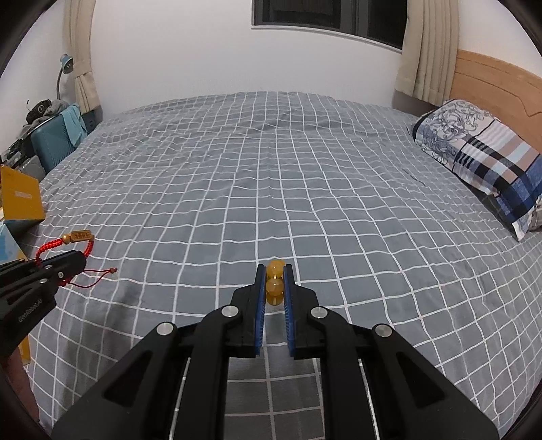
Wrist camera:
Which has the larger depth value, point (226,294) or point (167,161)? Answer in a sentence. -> Given point (226,294) and point (167,161), the farther one from the lens is point (167,161).
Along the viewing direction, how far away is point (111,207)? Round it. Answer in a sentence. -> Along the camera's viewing axis, point (111,207) is 13 in out.
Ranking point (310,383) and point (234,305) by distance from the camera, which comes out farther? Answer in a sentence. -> Between point (234,305) and point (310,383), the one that lies farther from the camera is point (310,383).
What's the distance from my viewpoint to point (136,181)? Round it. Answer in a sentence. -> From the viewpoint of this photo, point (136,181) is 17 in away.
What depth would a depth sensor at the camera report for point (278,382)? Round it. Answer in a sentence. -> In this image, the depth of point (278,382) is roughly 6 in.
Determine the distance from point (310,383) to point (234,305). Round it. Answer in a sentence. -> From point (310,383) to point (234,305) it is 6 in.
